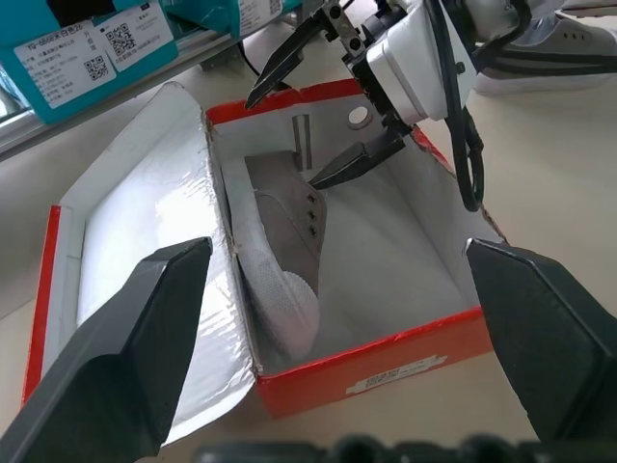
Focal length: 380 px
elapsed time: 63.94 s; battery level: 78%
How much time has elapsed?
63.94 s
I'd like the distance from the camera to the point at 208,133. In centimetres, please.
24.4 centimeters
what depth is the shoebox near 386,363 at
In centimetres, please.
18.5 centimeters
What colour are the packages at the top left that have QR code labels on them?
Teal blue
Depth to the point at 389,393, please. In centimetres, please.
22.1 centimeters
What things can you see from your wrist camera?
An open shoebox, shoes, another robot gripper, teal packages with labels, cables and your own gripper fingers
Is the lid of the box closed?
No, the lid is open and you can see inside.
